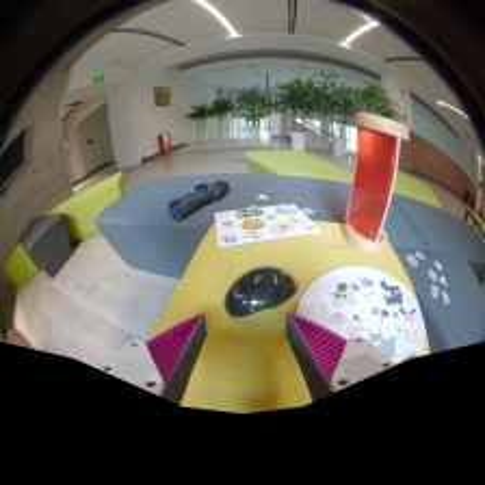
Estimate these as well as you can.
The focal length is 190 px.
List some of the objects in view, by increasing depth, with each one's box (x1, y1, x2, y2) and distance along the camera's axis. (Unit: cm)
round white sticker sheet: [297, 266, 427, 364]; 22.0 cm
black computer mouse: [225, 266, 299, 316]; 22.6 cm
rectangular white sticker sheet: [214, 204, 320, 247]; 40.8 cm
green bench: [245, 149, 442, 208]; 107.2 cm
green potted plant: [273, 76, 318, 152]; 266.8 cm
red fire extinguisher box: [158, 134, 171, 154]; 429.7 cm
green potted plant: [210, 97, 234, 139]; 481.7 cm
green potted plant: [236, 87, 271, 139]; 481.9 cm
green potted plant: [186, 102, 210, 143]; 497.5 cm

